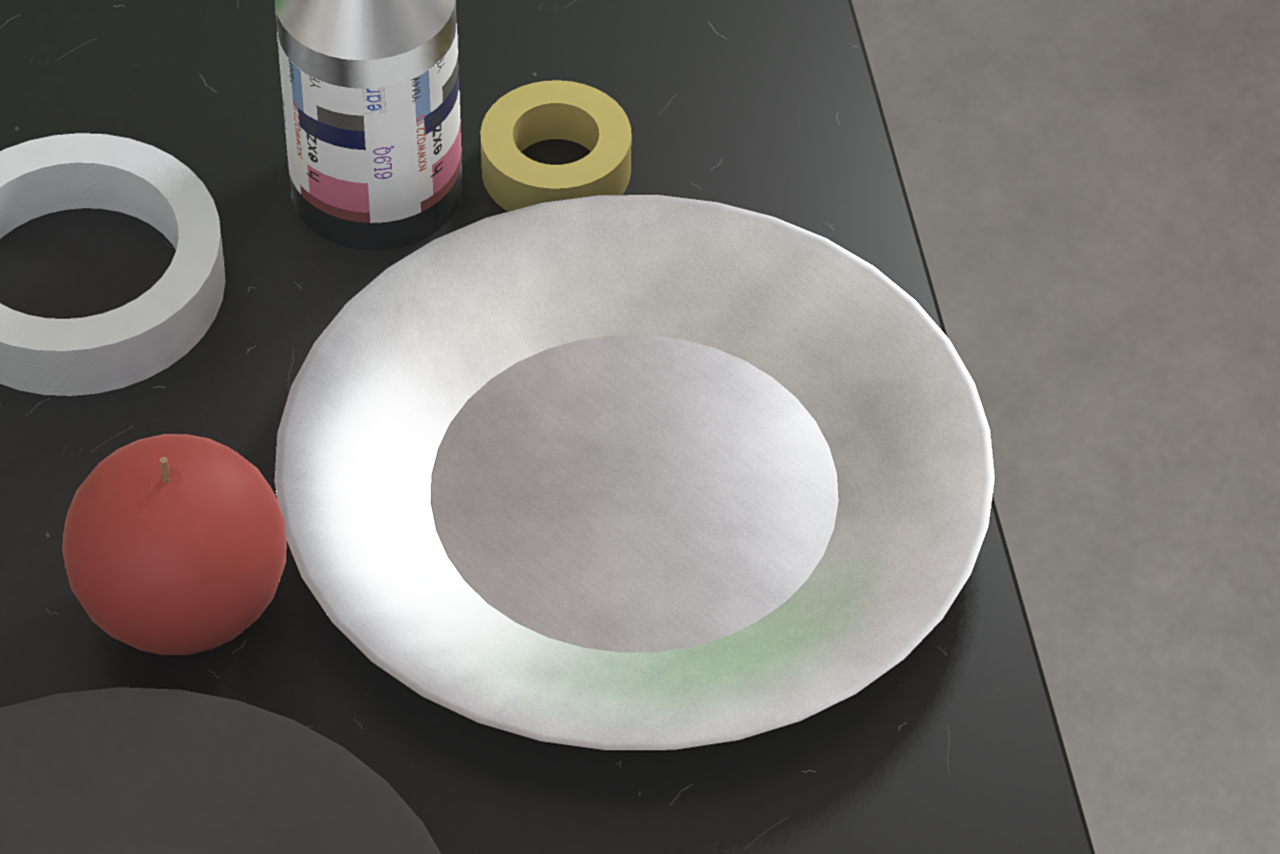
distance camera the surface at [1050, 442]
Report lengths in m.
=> The depth is 2.50 meters.
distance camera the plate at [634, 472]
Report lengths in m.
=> The depth is 1.28 meters.
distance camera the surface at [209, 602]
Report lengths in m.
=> The depth is 1.19 meters.
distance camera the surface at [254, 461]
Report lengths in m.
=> The depth is 1.29 meters.
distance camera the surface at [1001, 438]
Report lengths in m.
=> The depth is 2.50 meters.
